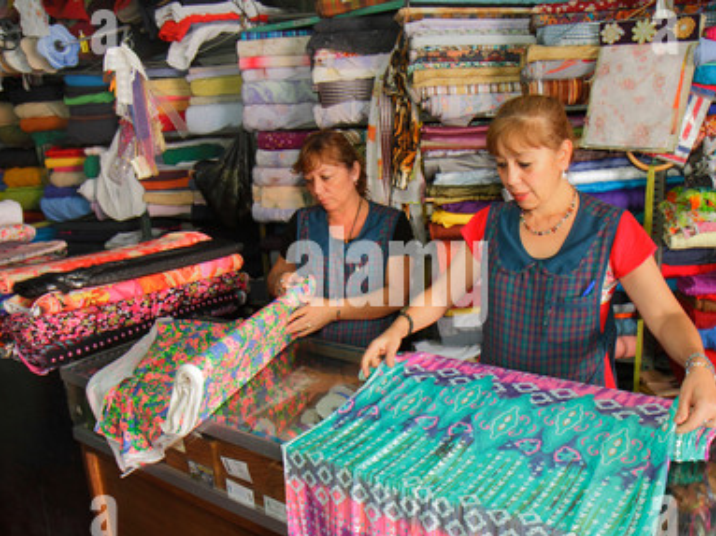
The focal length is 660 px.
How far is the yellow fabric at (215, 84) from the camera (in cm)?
392.4
